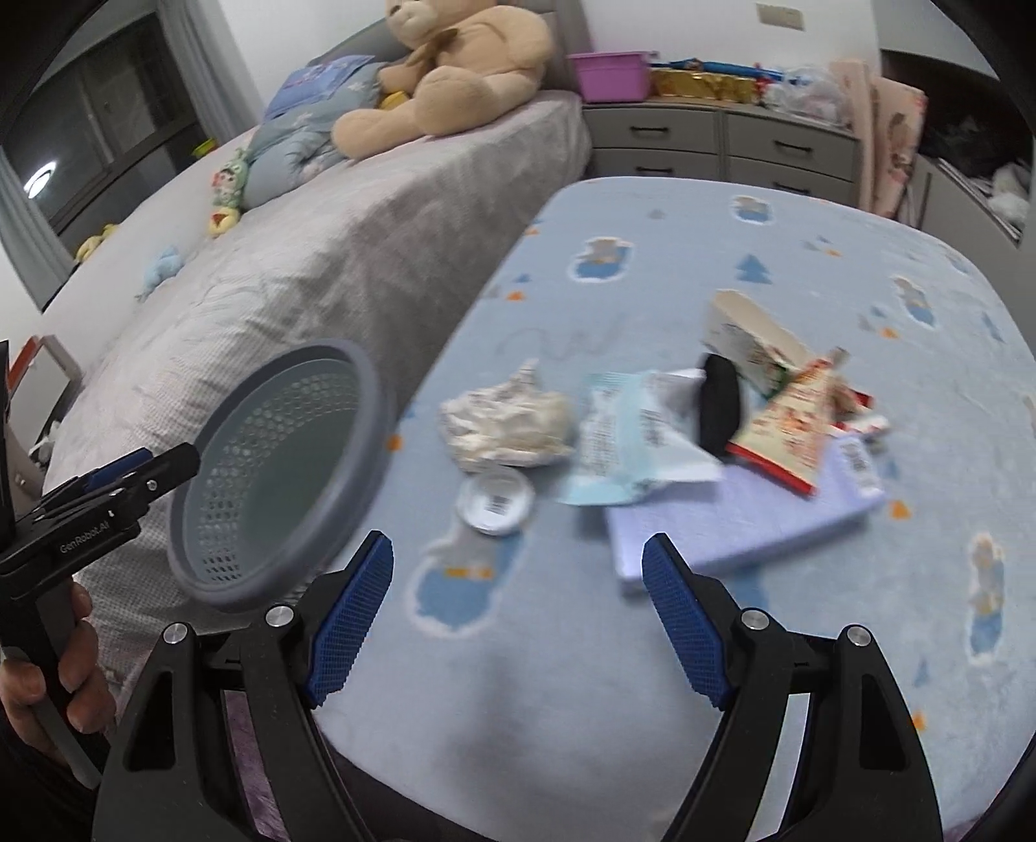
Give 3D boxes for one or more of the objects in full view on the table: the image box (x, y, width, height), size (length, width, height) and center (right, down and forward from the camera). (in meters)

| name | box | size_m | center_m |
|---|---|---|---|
| crumpled white tissue | [440, 360, 134, 112] | [0.076, 0.054, 0.038] | [-0.006, 0.008, 0.229] |

